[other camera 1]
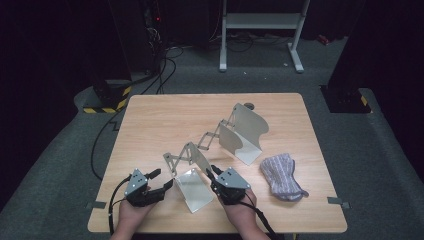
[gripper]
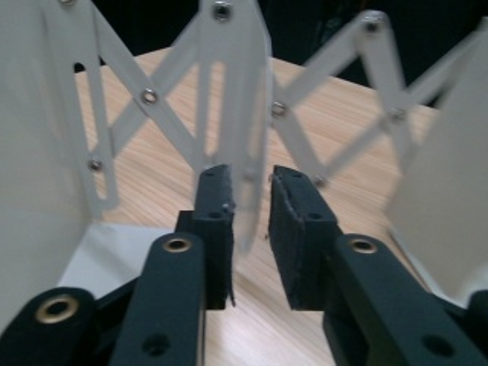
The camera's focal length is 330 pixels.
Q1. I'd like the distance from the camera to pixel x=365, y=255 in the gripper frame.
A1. It's roughly 2.7 in from the lens.

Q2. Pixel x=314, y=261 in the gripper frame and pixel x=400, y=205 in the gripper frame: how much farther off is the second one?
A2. Estimated 6.8 in.

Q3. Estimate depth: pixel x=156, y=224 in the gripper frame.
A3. About 9.5 in from the camera.

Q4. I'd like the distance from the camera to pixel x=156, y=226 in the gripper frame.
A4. Roughly 9.5 in from the viewpoint.

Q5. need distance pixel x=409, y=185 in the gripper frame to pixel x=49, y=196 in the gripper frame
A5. About 9.1 in, straight-line.

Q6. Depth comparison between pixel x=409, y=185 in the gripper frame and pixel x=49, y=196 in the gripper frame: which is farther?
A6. Looks like pixel x=409, y=185 in the gripper frame.

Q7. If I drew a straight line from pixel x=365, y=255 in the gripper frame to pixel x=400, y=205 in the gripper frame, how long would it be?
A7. Around 8.0 in, point to point.

